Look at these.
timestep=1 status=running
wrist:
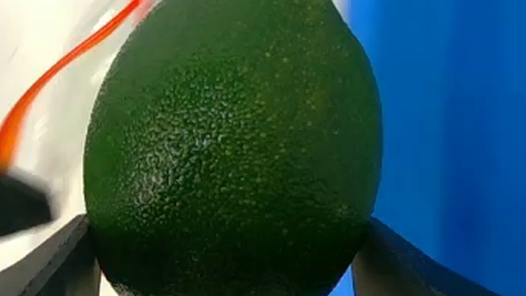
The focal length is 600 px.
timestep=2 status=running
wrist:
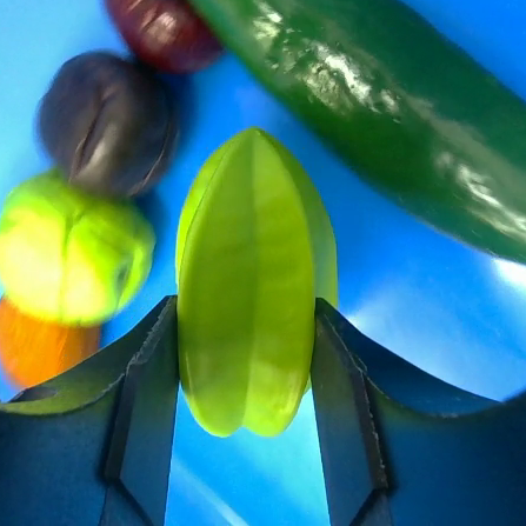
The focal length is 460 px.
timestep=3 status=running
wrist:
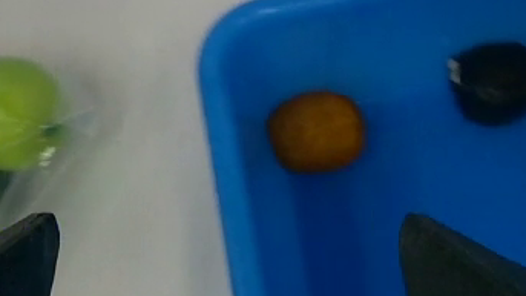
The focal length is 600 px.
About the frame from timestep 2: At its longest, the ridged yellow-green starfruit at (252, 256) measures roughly 9.2 cm.
